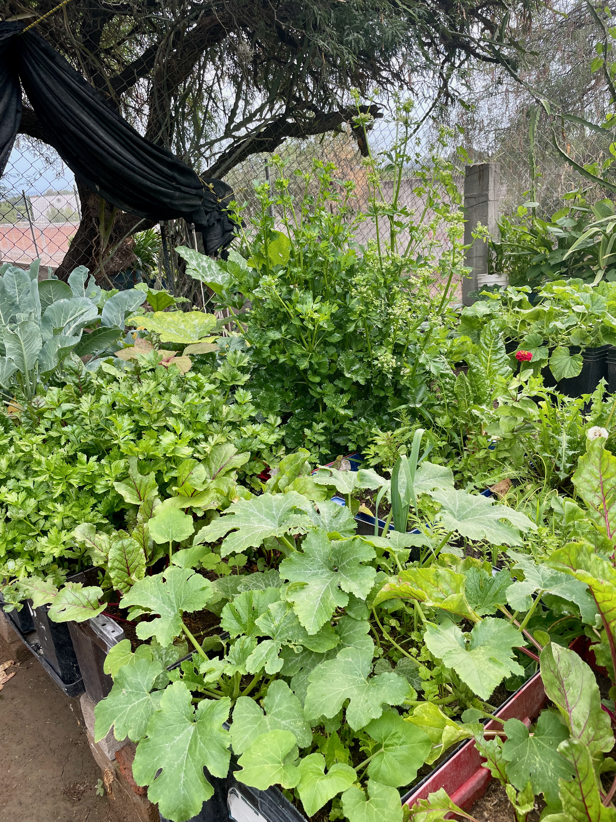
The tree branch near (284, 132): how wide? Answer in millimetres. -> The tree branch near (284, 132): about 132 mm.
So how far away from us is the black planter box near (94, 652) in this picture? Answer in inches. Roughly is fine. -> The camera is 44 in from the black planter box near (94, 652).
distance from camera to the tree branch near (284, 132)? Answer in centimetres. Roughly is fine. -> About 380 cm from the camera.
